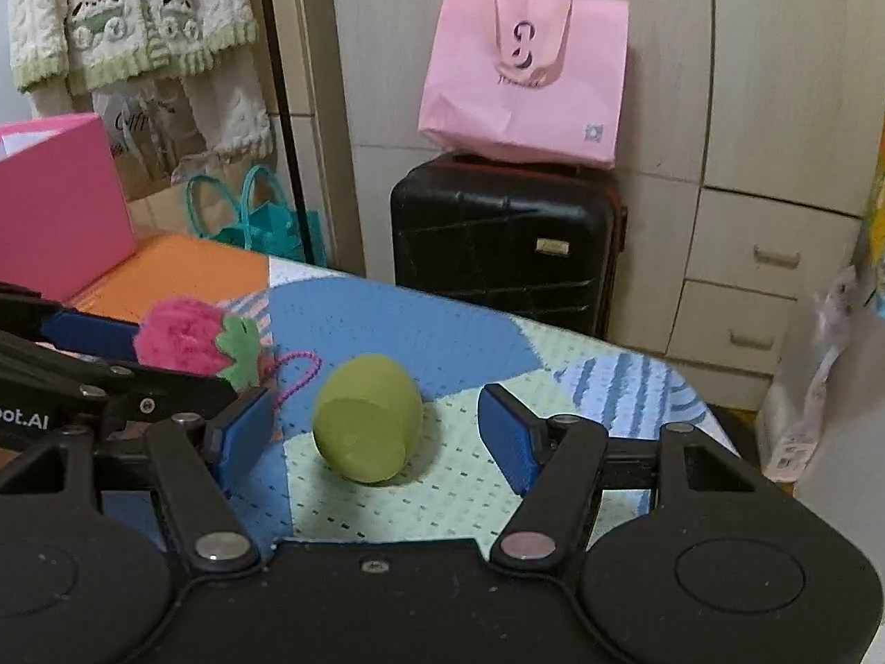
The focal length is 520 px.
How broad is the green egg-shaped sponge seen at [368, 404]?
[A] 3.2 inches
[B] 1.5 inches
B
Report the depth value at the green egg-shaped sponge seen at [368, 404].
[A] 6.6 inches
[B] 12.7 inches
A
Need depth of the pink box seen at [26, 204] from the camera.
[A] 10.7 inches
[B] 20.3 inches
A
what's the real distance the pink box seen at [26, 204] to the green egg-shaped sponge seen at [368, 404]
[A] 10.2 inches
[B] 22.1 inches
A
